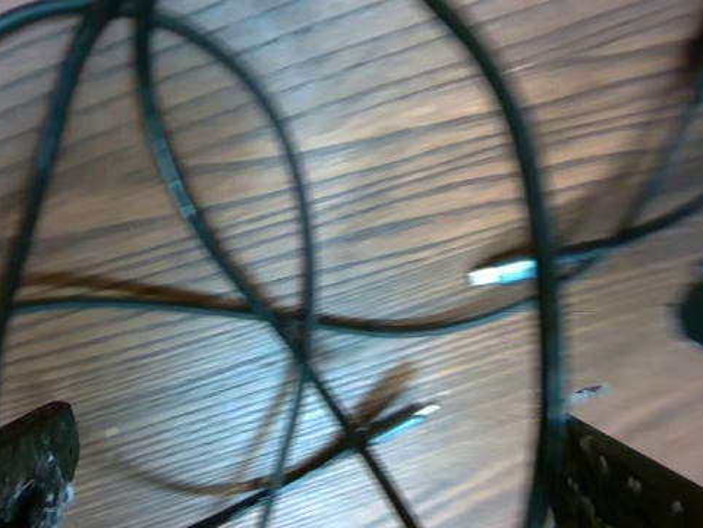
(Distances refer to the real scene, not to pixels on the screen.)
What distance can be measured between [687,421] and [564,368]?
0.290 feet

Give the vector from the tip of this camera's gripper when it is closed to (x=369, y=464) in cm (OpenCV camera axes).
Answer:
(1.6, 5.0, 10.6)

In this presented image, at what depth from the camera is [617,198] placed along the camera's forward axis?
19.0cm

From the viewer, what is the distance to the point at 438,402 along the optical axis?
200 millimetres

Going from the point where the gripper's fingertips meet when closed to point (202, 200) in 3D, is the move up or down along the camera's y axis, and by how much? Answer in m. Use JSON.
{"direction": "up", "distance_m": 0.054}

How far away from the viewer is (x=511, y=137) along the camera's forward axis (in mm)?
169

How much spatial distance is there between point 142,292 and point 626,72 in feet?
0.601

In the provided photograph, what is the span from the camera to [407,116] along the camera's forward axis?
0.515 feet

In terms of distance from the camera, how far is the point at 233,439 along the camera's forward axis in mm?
179

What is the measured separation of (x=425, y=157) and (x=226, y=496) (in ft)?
0.496

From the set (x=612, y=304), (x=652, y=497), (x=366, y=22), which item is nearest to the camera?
(x=652, y=497)

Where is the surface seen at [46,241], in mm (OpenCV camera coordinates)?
(-93, -7, 138)

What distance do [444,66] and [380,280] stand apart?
7.4 cm

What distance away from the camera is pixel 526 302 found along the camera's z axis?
19.5 cm

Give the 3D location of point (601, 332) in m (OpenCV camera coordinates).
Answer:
(0.107, 0.029, 0.211)

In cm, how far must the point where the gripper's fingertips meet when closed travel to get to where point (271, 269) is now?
7.6

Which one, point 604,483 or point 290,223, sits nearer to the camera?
point 604,483

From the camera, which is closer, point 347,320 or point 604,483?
point 604,483

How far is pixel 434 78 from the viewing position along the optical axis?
0.155 m

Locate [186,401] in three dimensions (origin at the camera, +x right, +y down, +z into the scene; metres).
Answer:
(-0.060, 0.050, 0.168)

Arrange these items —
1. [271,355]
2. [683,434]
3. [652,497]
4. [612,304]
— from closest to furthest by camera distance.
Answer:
[652,497]
[271,355]
[612,304]
[683,434]

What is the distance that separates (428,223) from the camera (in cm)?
17.1

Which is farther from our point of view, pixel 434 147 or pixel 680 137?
pixel 680 137

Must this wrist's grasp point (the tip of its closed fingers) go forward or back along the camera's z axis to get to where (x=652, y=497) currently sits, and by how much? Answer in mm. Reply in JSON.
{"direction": "back", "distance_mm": 26}

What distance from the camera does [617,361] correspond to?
220 mm

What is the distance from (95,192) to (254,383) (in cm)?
8.5

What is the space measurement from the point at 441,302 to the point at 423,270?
16mm
